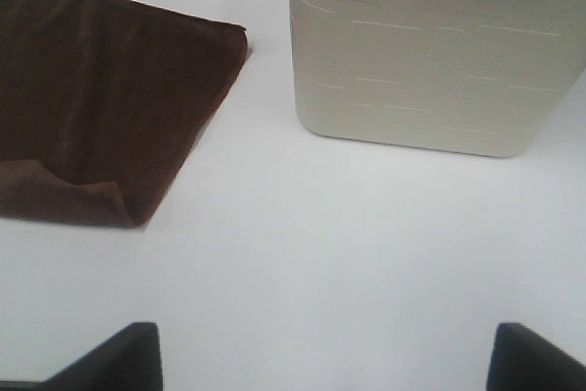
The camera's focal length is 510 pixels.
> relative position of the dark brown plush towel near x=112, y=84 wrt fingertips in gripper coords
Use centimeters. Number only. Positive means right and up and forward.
(-19.0, 2.6, 39.7)
